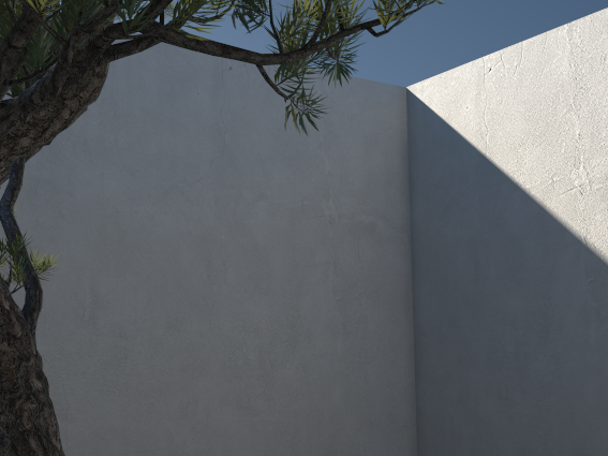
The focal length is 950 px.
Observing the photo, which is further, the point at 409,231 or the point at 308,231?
the point at 409,231

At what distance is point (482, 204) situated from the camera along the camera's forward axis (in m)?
5.11

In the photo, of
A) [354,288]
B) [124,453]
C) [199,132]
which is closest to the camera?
[124,453]

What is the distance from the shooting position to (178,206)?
15.8 ft

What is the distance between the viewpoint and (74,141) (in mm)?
4577

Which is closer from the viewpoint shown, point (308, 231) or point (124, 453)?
point (124, 453)

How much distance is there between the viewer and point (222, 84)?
16.6ft

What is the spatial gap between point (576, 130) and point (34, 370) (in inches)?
144

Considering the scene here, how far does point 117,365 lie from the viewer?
452 centimetres

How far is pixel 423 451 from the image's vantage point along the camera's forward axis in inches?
211

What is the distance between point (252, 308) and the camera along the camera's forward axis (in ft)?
16.3

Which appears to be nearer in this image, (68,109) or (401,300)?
(68,109)

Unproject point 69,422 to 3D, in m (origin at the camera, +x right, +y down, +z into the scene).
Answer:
(-1.07, 0.88, 4.35)

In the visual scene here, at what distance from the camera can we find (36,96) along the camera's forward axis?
0.76 metres

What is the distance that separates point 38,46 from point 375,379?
183 inches

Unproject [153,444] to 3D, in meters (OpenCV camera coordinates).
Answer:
(-0.73, 1.04, 4.55)

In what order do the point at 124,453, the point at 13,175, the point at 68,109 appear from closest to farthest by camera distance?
the point at 68,109 → the point at 13,175 → the point at 124,453

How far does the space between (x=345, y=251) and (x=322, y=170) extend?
463 millimetres

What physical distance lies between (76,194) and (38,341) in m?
0.70

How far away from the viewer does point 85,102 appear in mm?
1294

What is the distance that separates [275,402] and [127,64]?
1.82 metres

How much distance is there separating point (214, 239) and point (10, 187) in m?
3.18

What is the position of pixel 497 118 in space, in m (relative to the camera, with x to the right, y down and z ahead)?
(1.02, -0.57, 5.06)
